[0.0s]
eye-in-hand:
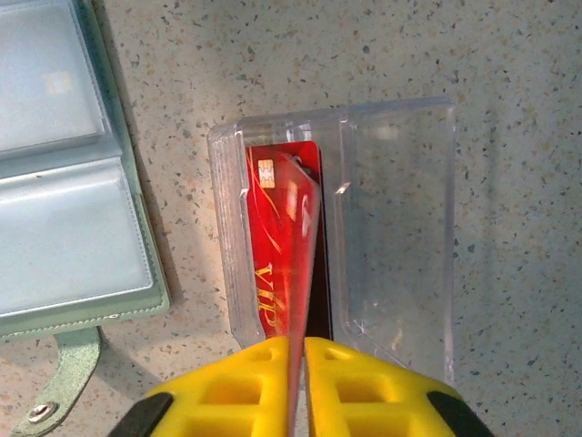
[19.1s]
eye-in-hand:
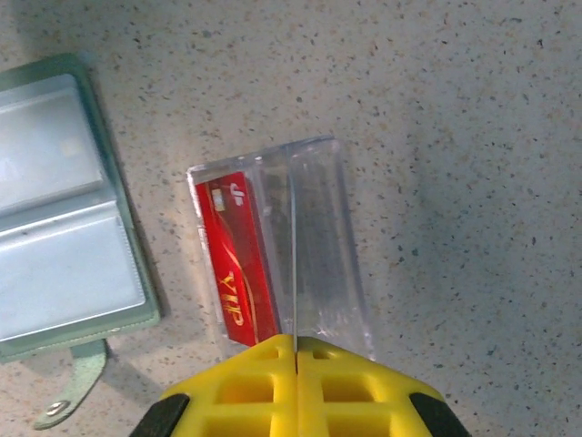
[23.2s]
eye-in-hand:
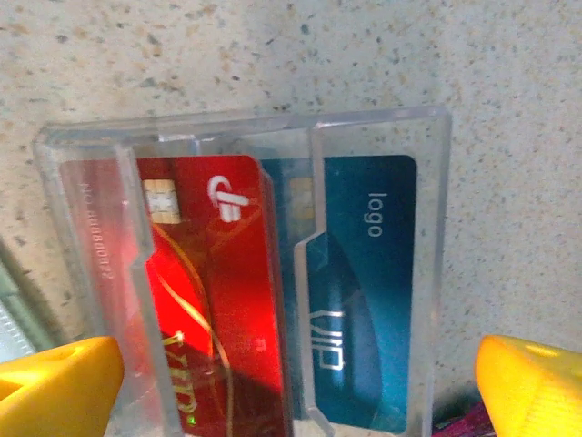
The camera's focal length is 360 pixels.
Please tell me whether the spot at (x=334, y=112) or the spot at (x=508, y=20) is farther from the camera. the spot at (x=508, y=20)
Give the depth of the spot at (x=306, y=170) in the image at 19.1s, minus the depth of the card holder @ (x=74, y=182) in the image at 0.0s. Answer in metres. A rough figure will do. 0.05 m
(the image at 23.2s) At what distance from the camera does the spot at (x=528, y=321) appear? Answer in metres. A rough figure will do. about 0.27 m
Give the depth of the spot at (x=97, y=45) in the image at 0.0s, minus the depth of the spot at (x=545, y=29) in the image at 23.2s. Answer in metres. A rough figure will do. -0.04 m
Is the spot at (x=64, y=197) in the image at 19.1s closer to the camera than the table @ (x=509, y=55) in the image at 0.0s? no
